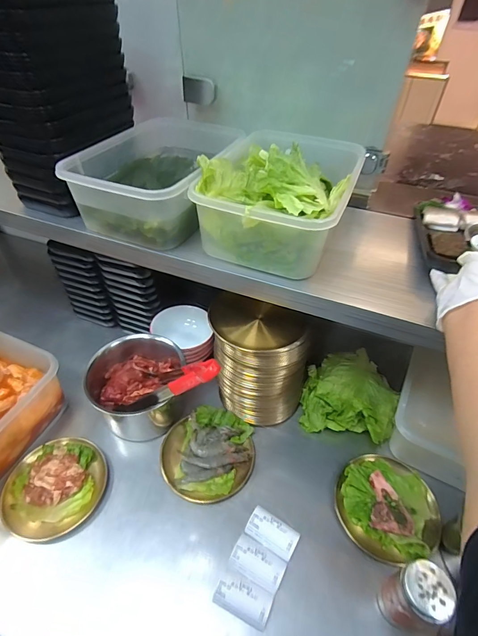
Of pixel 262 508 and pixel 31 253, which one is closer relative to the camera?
pixel 262 508

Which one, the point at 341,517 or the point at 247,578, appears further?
the point at 341,517

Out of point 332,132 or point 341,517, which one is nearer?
point 341,517

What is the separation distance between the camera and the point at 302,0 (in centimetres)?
56.7

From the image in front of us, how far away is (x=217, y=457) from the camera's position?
631 millimetres

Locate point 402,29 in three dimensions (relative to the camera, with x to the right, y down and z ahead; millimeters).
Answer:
(250, -441, 540)

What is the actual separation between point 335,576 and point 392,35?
2.719 feet

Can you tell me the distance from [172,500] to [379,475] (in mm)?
361

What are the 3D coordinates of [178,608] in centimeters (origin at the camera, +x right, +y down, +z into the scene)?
(-8.4, 40.6, 49.5)

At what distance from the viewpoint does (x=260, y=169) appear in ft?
1.913

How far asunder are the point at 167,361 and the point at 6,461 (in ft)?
1.064

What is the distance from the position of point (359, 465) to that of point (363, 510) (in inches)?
3.03

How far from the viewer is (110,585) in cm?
51.7

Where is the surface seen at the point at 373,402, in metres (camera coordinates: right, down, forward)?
(0.261, 0.165, 0.686)

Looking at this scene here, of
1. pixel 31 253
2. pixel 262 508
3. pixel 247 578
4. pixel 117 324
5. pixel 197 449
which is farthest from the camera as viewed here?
pixel 31 253

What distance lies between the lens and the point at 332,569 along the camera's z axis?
0.532 metres

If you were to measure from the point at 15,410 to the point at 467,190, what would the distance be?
0.989m

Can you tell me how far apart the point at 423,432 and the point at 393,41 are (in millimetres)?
632

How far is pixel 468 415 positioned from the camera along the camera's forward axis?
311 millimetres

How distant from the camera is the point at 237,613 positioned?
1.599 feet

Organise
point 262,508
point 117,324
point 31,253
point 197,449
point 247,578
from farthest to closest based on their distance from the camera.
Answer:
point 31,253, point 117,324, point 197,449, point 262,508, point 247,578

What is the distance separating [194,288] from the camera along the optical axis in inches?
31.54

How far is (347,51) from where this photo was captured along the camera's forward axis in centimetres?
59.0
